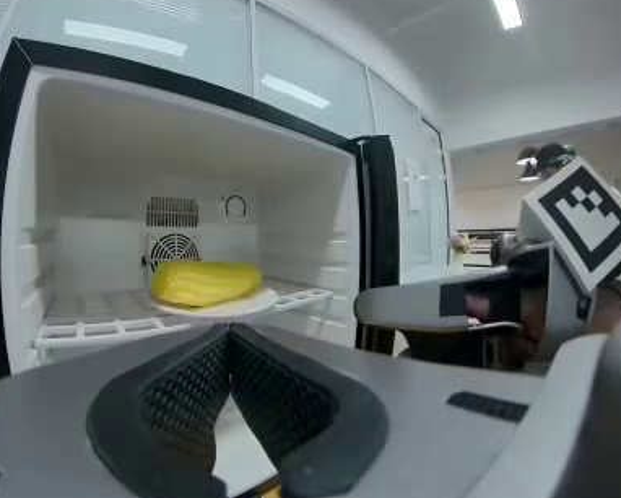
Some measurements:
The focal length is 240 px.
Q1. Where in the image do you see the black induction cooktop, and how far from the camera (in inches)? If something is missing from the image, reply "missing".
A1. missing

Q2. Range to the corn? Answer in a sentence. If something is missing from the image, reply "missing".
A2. Its depth is about 9.0 inches.

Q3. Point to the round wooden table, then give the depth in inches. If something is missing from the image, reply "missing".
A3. missing

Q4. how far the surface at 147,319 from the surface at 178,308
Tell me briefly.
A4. Estimated: 1.2 inches.

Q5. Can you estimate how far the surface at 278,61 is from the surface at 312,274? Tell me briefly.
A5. Roughly 47.1 inches in a straight line.

